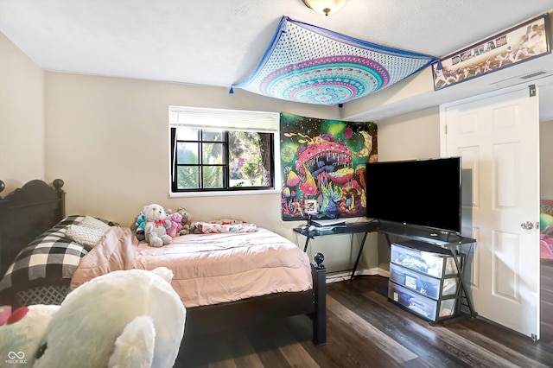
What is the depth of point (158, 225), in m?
2.47
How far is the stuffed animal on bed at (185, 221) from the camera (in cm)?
278.1
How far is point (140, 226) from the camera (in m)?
2.53
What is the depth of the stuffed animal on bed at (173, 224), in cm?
264.5
